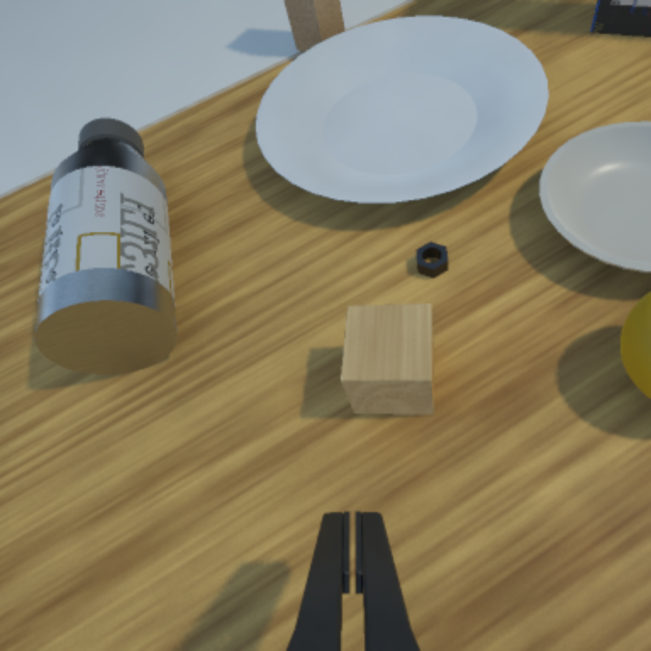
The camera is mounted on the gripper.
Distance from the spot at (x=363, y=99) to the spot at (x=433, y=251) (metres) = 0.11
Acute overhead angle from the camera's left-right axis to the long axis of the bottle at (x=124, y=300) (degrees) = 77
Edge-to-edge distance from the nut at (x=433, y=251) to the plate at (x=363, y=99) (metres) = 0.02
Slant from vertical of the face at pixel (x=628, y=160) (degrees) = 53
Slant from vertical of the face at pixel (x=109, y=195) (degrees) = 61
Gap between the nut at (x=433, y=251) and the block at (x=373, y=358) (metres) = 0.03
